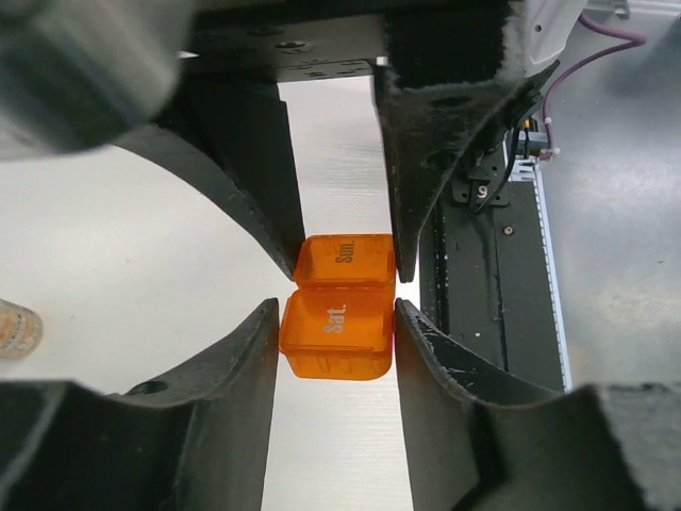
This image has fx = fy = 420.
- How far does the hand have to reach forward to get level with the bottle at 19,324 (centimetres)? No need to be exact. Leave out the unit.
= 11
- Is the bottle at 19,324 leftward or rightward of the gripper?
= left
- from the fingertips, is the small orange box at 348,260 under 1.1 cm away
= Nope
